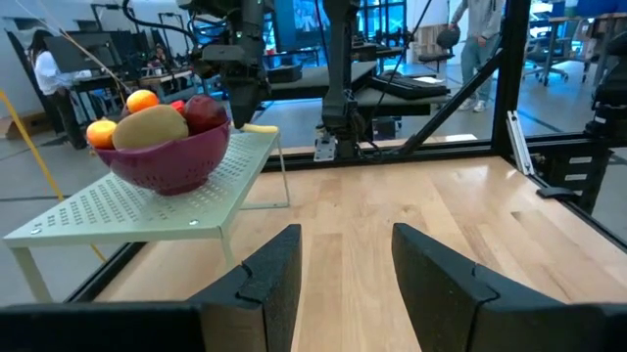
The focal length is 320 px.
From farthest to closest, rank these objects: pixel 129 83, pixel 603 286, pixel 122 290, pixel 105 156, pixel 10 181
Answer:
pixel 129 83 > pixel 10 181 > pixel 122 290 > pixel 603 286 > pixel 105 156

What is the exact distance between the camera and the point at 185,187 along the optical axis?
36.4 cm

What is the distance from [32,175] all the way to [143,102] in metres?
4.39

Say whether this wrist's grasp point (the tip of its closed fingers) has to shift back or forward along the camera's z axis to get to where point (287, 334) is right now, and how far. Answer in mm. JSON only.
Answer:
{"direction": "back", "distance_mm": 28}

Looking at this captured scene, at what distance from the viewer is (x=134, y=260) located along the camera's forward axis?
20.43 inches

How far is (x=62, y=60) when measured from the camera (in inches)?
140.59

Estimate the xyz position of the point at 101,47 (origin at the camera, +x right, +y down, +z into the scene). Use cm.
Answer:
(-263.1, -161.8, 384.4)

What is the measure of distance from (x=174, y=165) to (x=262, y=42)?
0.896ft

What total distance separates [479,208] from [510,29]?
0.39m

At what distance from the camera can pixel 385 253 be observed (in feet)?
1.54

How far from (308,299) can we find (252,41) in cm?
38.2

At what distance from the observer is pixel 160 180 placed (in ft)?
1.07

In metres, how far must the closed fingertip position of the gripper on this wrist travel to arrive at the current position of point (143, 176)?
0.28

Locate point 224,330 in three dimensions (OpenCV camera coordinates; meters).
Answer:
(-0.012, 0.020, 0.043)

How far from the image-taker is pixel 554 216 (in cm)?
50.4

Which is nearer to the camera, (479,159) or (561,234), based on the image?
(561,234)

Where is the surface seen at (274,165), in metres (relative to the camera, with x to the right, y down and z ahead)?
(-0.105, -0.034, 0.812)

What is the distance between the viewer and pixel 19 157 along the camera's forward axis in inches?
165.76

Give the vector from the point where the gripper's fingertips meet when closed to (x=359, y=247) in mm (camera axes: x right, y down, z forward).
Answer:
(56, 87, 380)

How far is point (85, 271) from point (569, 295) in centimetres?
230.7

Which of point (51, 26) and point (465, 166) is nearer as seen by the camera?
point (465, 166)

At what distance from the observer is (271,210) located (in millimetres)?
627

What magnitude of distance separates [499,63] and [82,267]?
2.35 m

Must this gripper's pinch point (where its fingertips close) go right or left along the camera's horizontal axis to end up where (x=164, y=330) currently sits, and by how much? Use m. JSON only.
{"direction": "left", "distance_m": 0.028}

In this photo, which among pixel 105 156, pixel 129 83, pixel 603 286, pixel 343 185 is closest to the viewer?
pixel 105 156

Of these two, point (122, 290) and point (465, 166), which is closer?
point (122, 290)

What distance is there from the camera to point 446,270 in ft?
0.23
